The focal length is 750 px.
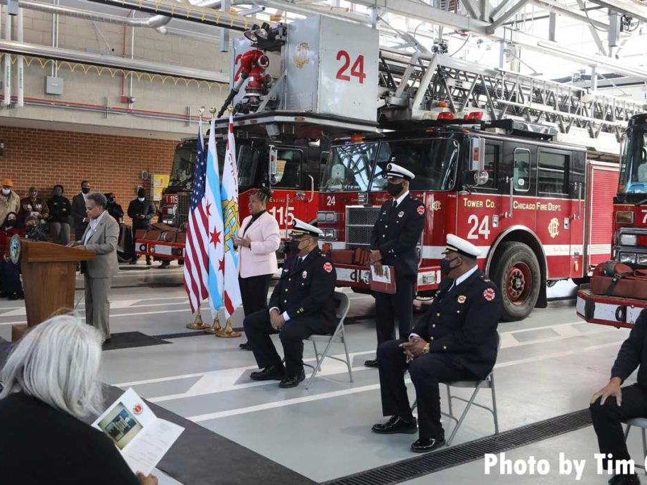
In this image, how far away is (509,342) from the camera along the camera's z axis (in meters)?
8.31

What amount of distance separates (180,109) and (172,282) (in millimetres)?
5877

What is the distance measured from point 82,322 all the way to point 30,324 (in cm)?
550

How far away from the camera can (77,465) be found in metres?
1.95

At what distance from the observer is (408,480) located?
4152 millimetres

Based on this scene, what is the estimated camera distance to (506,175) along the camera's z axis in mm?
9409

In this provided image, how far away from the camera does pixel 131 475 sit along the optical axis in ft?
6.69

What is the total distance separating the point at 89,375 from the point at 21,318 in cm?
783

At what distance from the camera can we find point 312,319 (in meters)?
6.07

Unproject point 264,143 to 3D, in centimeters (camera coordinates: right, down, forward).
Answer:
(-98, -165, 1242)

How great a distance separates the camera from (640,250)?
6769 mm

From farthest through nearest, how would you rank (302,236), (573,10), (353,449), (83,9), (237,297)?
(83,9) → (573,10) → (237,297) → (302,236) → (353,449)

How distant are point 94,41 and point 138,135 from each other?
8.57 feet

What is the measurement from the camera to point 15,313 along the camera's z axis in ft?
31.6

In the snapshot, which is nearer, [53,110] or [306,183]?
[306,183]

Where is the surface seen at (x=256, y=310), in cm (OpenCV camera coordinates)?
(-69, 70, 763)

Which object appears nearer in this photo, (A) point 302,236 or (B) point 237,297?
(A) point 302,236

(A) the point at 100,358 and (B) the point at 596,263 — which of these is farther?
(B) the point at 596,263

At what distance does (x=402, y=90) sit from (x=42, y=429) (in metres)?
8.01

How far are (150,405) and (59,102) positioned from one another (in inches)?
473

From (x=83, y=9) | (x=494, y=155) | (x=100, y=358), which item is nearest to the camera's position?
(x=100, y=358)

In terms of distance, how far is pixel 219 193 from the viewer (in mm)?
8266

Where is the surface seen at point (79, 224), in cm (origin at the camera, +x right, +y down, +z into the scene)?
(-507, -38, 1556)
